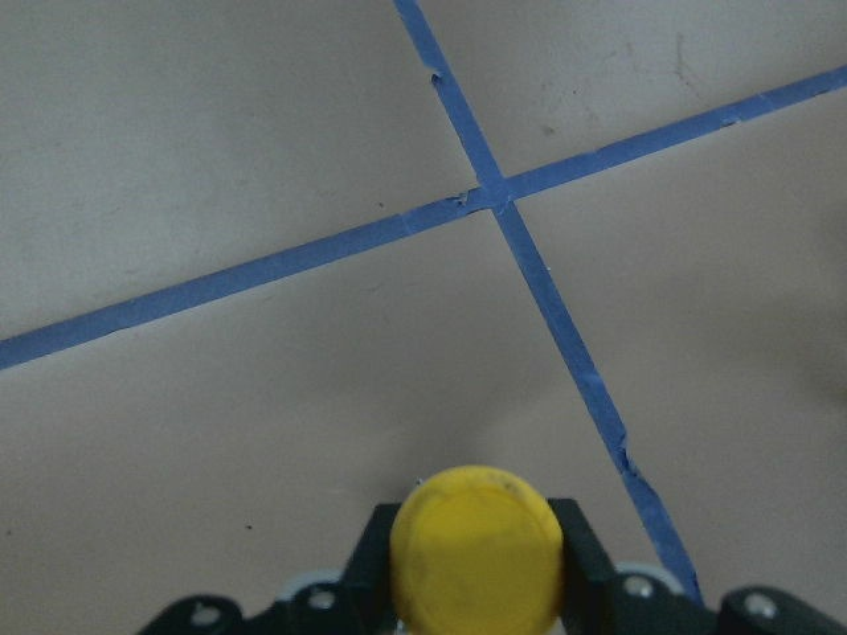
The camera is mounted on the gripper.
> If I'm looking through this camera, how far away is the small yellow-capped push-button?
Roughly 126 millimetres from the viewpoint.
